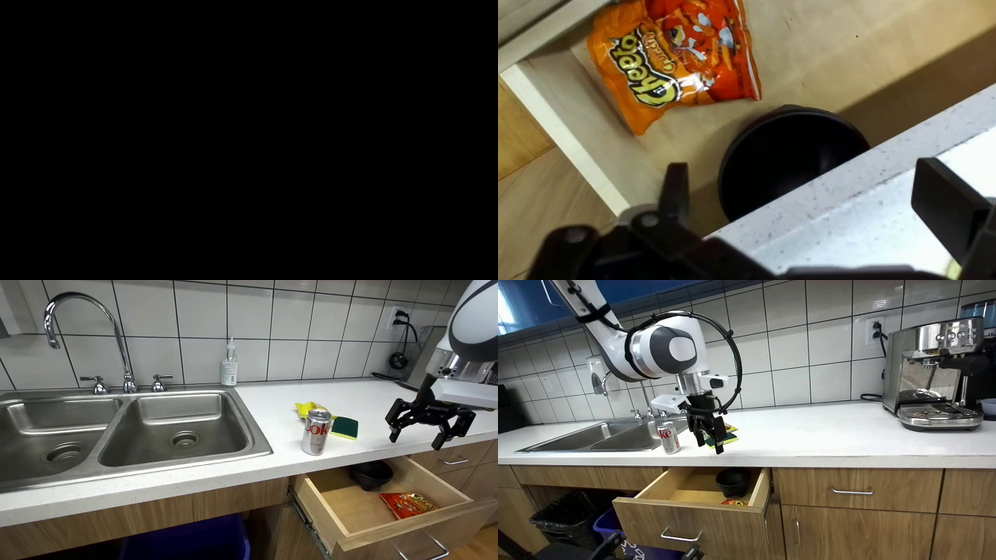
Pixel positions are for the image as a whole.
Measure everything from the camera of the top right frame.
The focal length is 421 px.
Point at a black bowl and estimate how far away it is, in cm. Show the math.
Position in the image: (785, 157)
Endpoints: (717, 184), (841, 119)
Span in the image = √((841 - 717)² + (184 - 119)²) = 140 px
True span ≈ 10.5 cm
Depth = focal length × true span / span in the image = 421 × 10.5 / 140 = 31.6 cm
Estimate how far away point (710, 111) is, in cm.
35.9
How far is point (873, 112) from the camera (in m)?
0.36
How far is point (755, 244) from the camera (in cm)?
23.2
